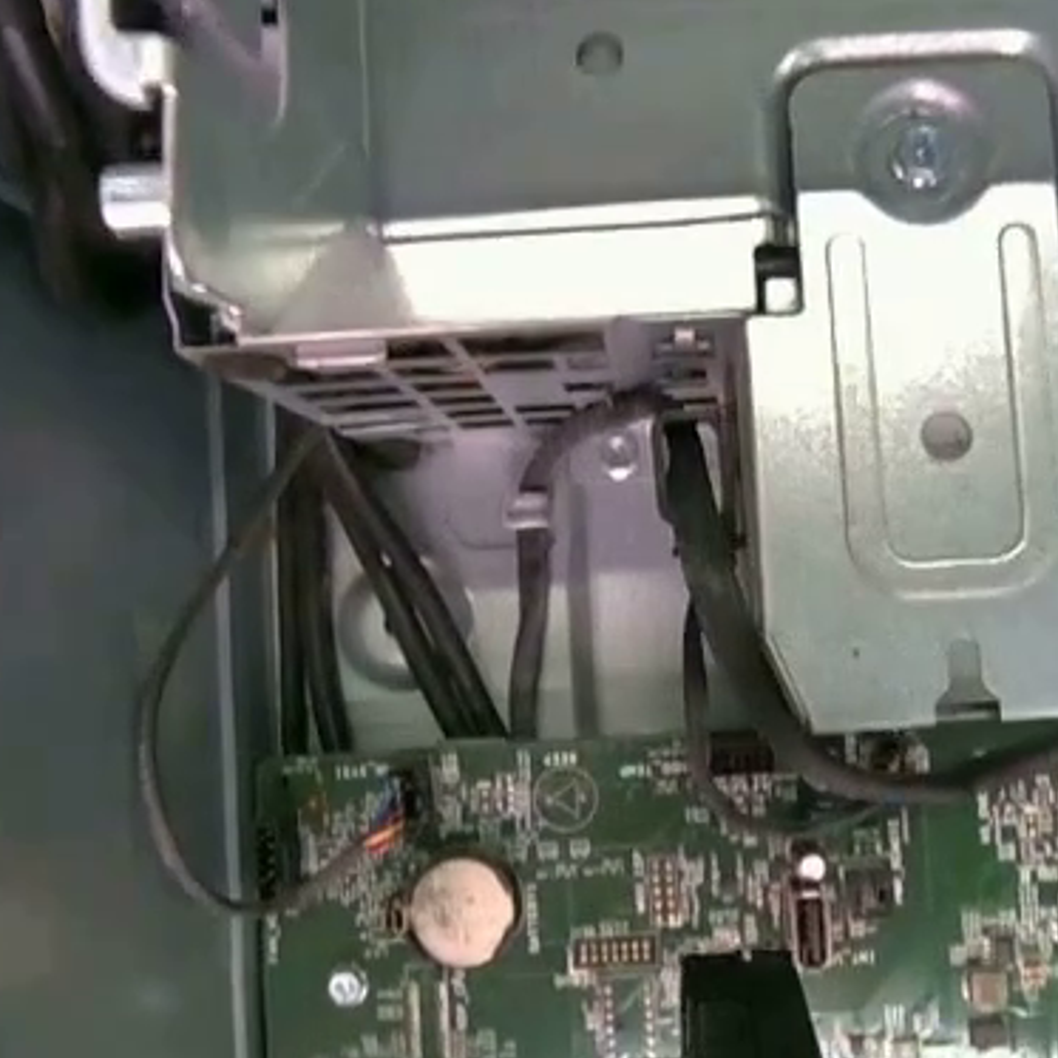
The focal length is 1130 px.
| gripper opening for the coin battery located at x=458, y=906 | 0.019 meters |
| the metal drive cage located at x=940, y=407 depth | 0.141 meters |
